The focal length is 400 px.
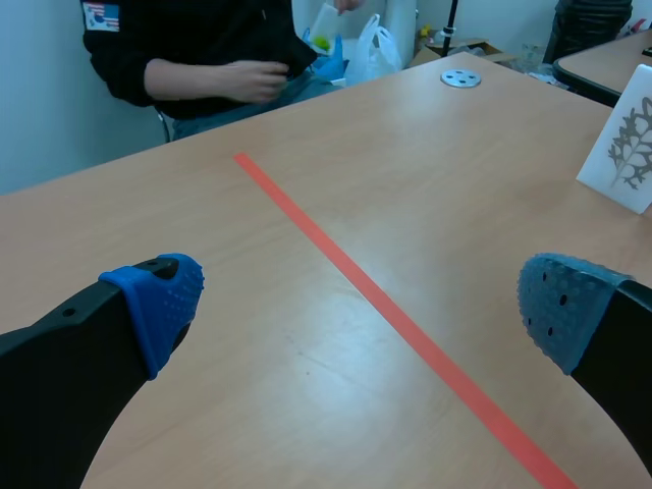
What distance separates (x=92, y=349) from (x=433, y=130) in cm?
64.5

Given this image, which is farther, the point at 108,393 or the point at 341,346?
the point at 341,346

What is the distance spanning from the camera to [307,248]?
0.460 metres

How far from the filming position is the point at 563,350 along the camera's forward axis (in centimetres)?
9.7

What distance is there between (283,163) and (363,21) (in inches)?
105.80

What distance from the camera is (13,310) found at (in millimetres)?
407

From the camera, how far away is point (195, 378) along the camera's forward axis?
13.77 inches

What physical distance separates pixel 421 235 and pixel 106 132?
91.7 cm

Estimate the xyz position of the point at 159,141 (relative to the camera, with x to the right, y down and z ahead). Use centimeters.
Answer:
(-48.9, -32.2, 114.0)

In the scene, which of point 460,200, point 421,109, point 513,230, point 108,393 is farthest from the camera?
point 421,109

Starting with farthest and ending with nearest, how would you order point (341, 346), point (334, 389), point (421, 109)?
1. point (421, 109)
2. point (341, 346)
3. point (334, 389)

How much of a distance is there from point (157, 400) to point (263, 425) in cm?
9.5

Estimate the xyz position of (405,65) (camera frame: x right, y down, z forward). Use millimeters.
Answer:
(519, -1286, 2723)

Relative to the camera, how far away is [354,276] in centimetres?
42.8

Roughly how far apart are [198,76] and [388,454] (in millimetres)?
797

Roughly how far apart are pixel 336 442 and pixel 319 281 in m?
0.165

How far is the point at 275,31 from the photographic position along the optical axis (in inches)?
37.31

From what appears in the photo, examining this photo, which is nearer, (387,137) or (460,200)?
(460,200)

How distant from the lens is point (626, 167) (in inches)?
18.86

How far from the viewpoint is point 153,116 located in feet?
3.578

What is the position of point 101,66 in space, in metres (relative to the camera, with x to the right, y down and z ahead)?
(-0.474, -0.387, 0.819)

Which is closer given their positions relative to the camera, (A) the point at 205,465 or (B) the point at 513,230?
(A) the point at 205,465

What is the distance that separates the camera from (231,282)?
426 mm
